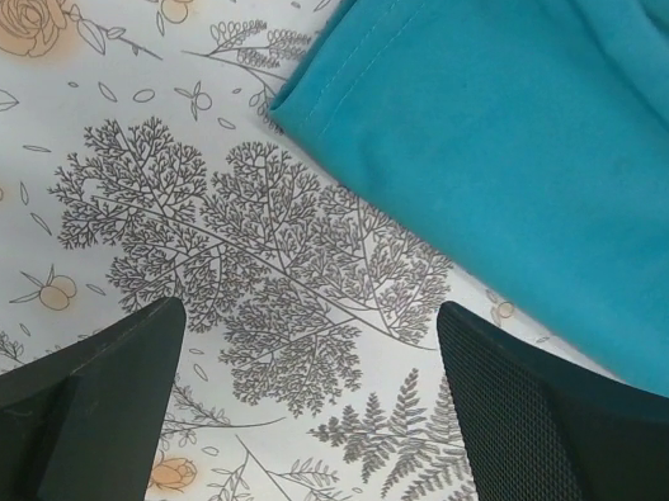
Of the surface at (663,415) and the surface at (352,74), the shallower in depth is the surface at (663,415).
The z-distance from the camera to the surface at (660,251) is 21.3 centimetres.
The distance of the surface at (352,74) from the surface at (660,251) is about 14.9 centimetres.
